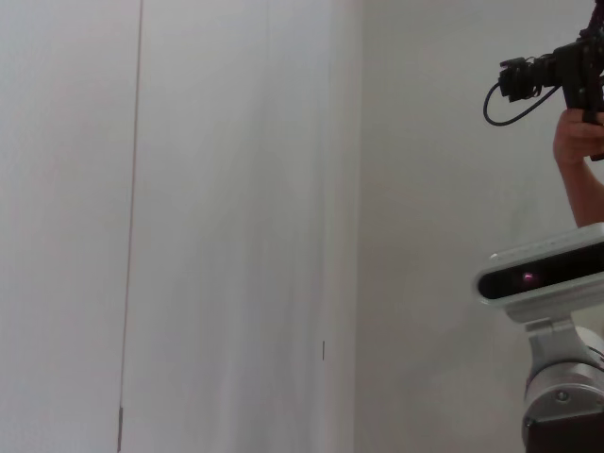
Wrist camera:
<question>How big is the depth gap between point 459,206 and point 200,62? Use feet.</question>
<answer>2.9</answer>
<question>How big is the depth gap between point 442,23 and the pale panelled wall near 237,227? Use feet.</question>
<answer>2.8</answer>
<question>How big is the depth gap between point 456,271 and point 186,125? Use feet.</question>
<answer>2.9</answer>
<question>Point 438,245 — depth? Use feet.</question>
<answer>5.2</answer>
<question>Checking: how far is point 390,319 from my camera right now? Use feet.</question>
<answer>5.3</answer>
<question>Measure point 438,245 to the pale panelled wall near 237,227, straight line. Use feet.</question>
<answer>3.0</answer>
